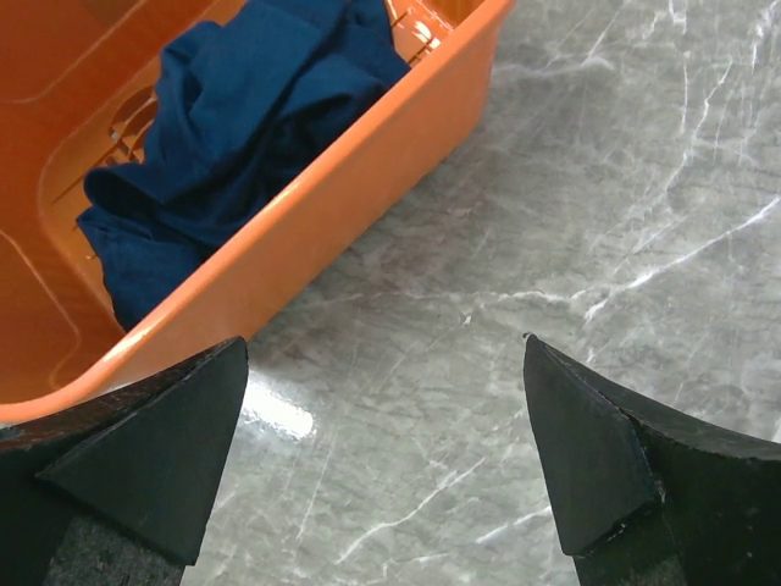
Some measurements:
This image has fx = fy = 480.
Query: Quick check: fingertips to the blue cloth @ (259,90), along the approach axis, how far?
Result: 0.190 m
Query: Sideways distance, fingertips to the blue cloth?
Result: 0.080 m left
